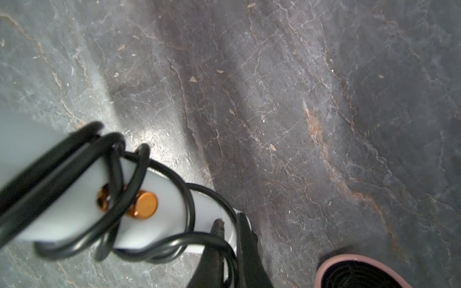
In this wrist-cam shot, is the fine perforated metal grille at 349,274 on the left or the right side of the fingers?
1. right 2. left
1
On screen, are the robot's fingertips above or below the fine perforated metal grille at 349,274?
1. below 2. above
2
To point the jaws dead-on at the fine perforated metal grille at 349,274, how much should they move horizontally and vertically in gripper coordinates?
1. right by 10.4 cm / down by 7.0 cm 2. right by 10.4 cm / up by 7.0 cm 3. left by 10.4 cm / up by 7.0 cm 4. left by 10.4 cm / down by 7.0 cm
1
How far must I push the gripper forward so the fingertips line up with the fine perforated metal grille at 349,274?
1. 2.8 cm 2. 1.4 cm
2
